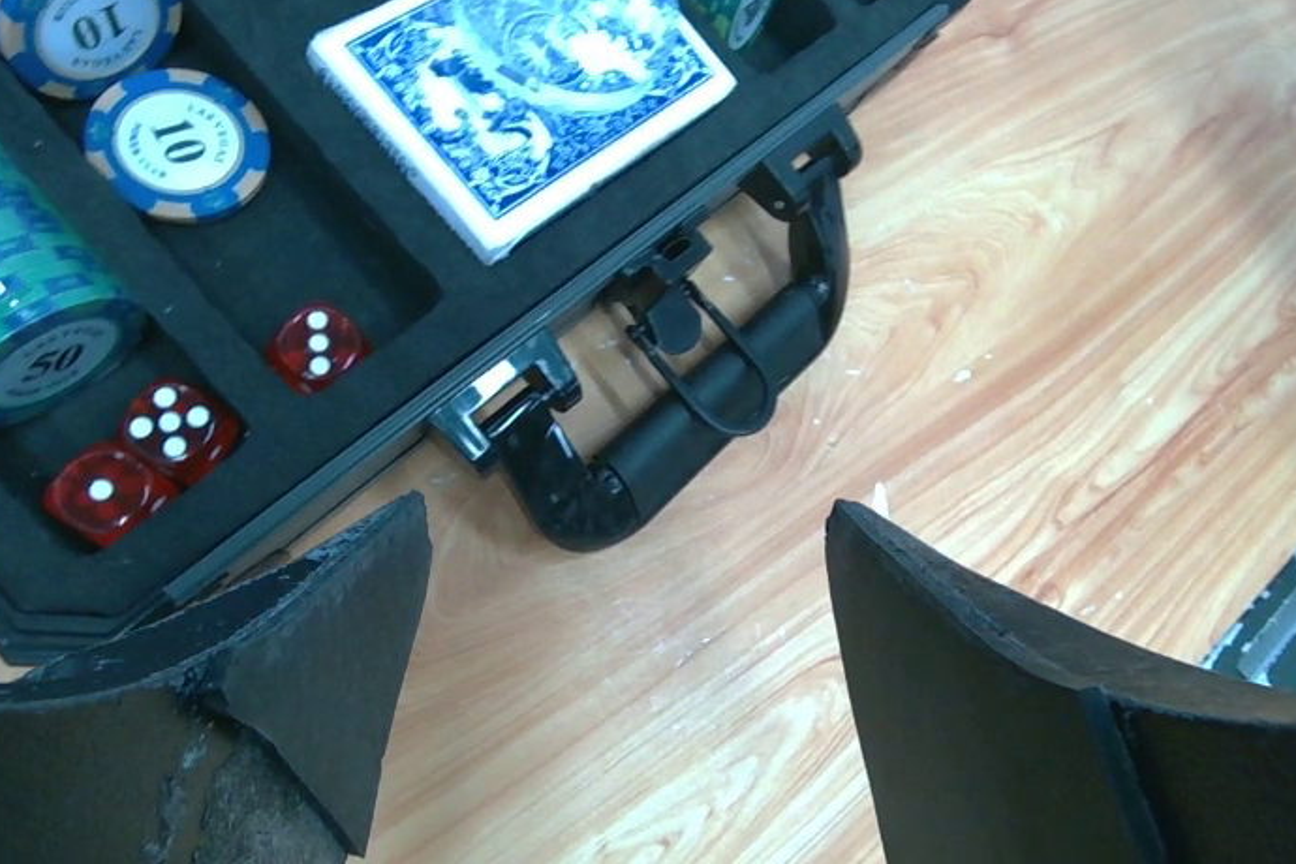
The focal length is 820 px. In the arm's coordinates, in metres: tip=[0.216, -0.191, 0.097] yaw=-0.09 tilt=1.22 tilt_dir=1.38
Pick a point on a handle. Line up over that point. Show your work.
Handle: at (588, 502)
Where the gripper would land: (538, 574)
Offset right in the image ≈ 0.008 m
Offset up in the image ≈ 0.017 m
Image right, in the arm's axes = (cos(yaw), sin(yaw)) = (cos(-0.09), sin(-0.09)) = (0.996, -0.090)
Image up, in the arm's axes = (-sin(yaw), cos(yaw)) = (0.090, 0.996)
Move = offset right × image right + offset up × image up = 0.008 × (0.996, -0.090) + 0.017 × (0.090, 0.996) = (0.009, 0.016) m
Target = tip + move = (0.216, -0.191) + (0.009, 0.016) = (0.225, -0.175) m
Distance to move = √(0.009² + 0.016²) = 0.018 m
Already lined up (within 0.02 m)? 0.018 < 0.02, so yes
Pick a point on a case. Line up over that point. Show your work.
Case: at (340, 239)
Where the gripper would land: (538, 574)
Offset right in the image ≈ -0.061 m
Offset up in the image ≈ 0.075 m
Image right, in the arm's axes = (cos(yaw), sin(yaw)) = (cos(-0.09), sin(-0.09)) = (0.996, -0.090)
Image up, in the arm's axes = (-sin(yaw), cos(yaw)) = (0.090, 0.996)
Move = offset right × image right + offset up × image up = -0.061 × (0.996, -0.090) + 0.075 × (0.090, 0.996) = (-0.054, 0.080) m
Target = tip + move = (0.216, -0.191) + (-0.054, 0.080) = (0.162, -0.111) m
Distance to move = √((-0.054)² + 0.080²) = 0.097 m
Already lined up (within 0.02 m)? 0.097 ≥ 0.02, so no
